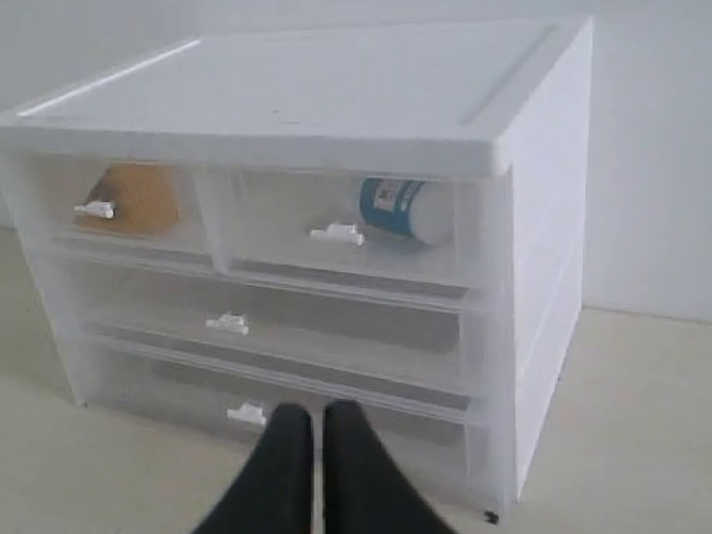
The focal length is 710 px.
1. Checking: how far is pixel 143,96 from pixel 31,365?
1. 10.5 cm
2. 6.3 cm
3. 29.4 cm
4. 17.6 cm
3. 29.4 cm
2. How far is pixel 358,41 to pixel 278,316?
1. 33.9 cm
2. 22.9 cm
2. 22.9 cm
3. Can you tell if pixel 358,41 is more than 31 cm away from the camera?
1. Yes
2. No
1. Yes
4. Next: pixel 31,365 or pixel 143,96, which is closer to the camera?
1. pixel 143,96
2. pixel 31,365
1. pixel 143,96
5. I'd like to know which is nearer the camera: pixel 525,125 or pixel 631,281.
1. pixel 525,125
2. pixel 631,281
1. pixel 525,125
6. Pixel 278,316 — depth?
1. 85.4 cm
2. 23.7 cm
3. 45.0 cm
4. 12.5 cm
3. 45.0 cm
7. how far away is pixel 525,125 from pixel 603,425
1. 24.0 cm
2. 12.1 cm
1. 24.0 cm
